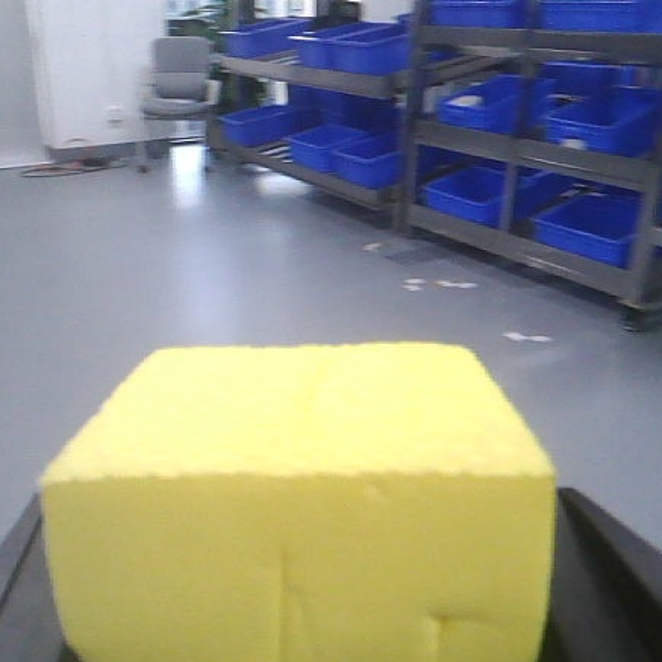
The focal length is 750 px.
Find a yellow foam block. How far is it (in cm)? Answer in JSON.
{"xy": [300, 502], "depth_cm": 7.5}
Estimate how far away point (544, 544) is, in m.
0.08
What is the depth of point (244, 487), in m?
0.07
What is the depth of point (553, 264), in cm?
297.2
